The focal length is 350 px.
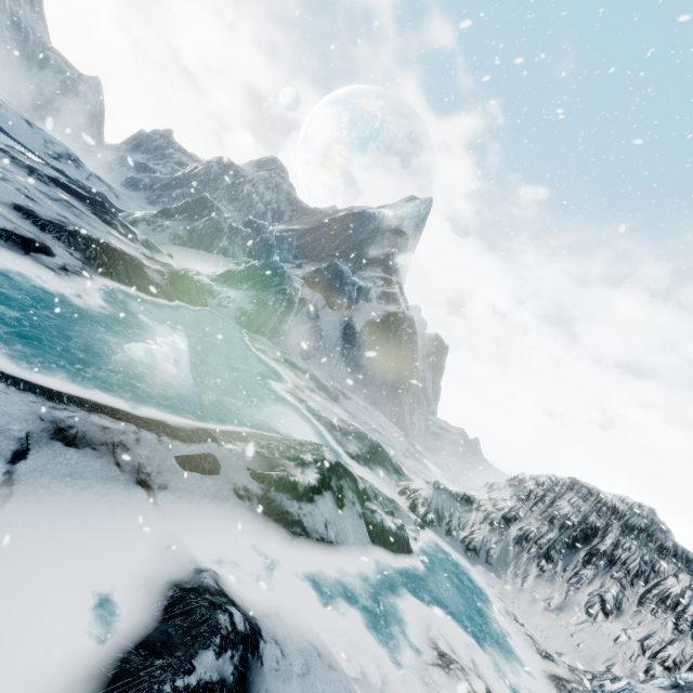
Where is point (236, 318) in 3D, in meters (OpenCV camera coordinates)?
(-7.98, -2.00, 25.16)

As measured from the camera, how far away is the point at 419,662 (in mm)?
5441

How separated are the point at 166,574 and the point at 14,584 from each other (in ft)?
4.35

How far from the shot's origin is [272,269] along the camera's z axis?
30094 millimetres

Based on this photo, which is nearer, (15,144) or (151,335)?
(151,335)

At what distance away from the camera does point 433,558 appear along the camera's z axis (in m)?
10.1

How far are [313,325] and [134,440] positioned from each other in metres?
26.9

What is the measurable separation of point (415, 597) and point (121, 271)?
49.9ft

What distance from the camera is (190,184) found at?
7531cm

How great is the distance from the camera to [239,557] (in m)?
5.07

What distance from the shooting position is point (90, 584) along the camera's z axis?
347 cm

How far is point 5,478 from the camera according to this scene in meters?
3.60

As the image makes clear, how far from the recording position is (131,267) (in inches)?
593

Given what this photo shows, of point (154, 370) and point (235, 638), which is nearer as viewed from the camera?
point (235, 638)

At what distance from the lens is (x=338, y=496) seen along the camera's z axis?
7.81m

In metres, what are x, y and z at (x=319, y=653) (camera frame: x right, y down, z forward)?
(-0.33, 3.77, 4.25)

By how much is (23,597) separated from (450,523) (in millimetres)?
12065

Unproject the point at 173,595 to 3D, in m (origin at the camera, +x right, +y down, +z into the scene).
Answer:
(-1.80, 2.60, 3.62)

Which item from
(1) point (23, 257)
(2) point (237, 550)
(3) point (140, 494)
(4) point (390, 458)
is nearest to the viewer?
(3) point (140, 494)

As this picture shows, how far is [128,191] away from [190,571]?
283 ft

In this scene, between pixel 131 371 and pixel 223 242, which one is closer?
pixel 131 371

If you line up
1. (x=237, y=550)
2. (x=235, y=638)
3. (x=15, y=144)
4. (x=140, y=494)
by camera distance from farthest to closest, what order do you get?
(x=15, y=144) > (x=237, y=550) > (x=140, y=494) > (x=235, y=638)

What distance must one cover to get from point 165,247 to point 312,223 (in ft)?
85.4
